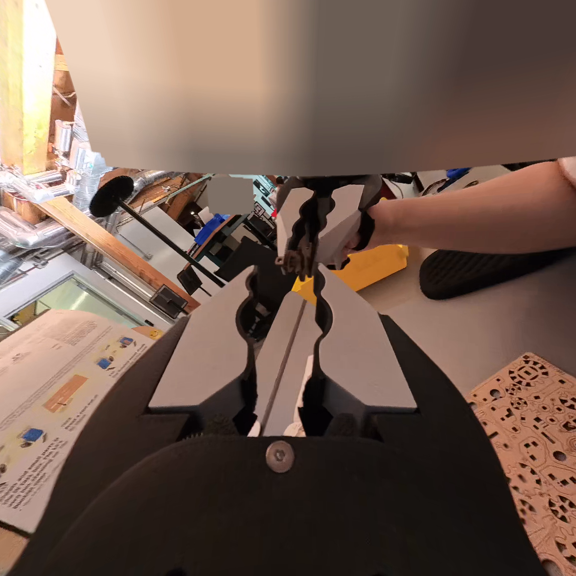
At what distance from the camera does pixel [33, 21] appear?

around 161.0 cm

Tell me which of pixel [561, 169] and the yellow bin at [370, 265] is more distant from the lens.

the yellow bin at [370, 265]

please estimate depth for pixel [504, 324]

around 30.2 cm

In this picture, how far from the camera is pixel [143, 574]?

around 3.7 cm

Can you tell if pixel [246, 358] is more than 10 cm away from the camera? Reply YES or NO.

NO

